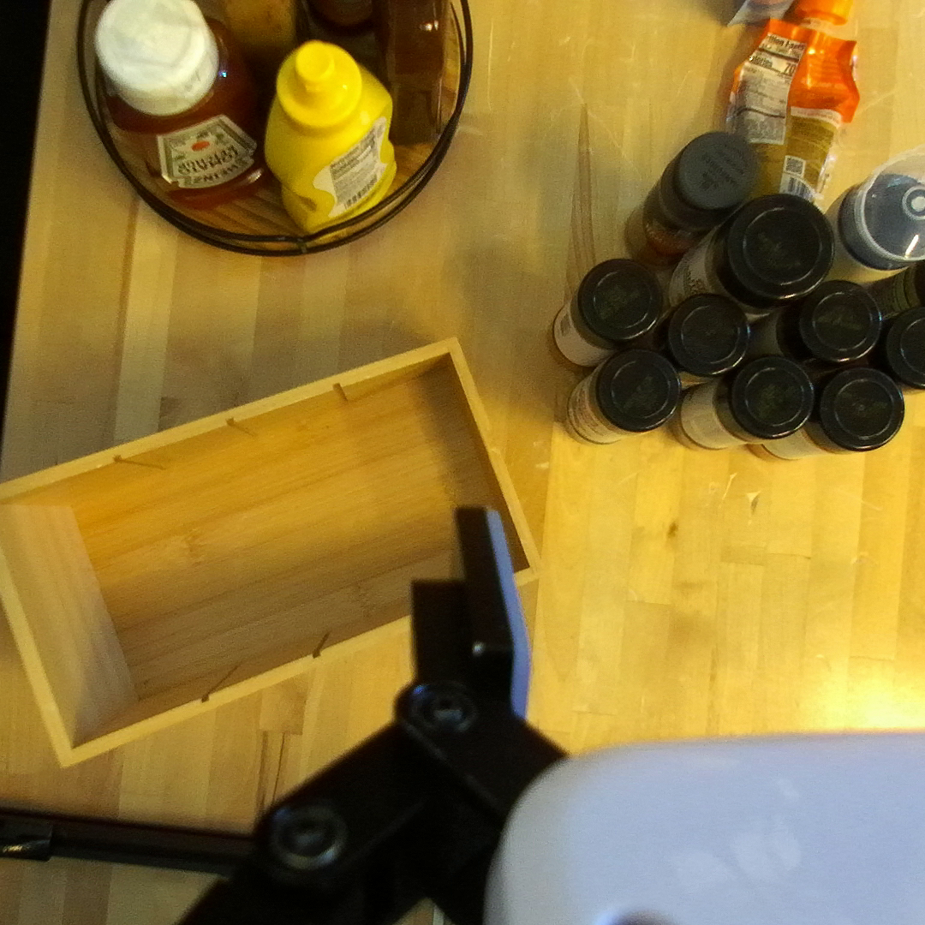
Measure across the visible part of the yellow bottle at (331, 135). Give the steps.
True size ≈ 6.6 cm
Edge pixels: (264, 139), (387, 132)
Apparent size = √((387 − 264)² + (139 − 132)²) = 123 px
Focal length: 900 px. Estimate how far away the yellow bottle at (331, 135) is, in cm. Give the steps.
Distance from the camera = focal length × true size ÷ apparent size = 900 × 6.6 ÷ 123 = 48.3 cm
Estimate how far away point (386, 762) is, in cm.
10.5
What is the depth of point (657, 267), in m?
0.566
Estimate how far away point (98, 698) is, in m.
0.508
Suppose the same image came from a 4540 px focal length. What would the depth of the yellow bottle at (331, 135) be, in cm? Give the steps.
Distance from the camera = focal length × true size ÷ apparent size = 4540 × 6.6 ÷ 123 = 243.6 cm
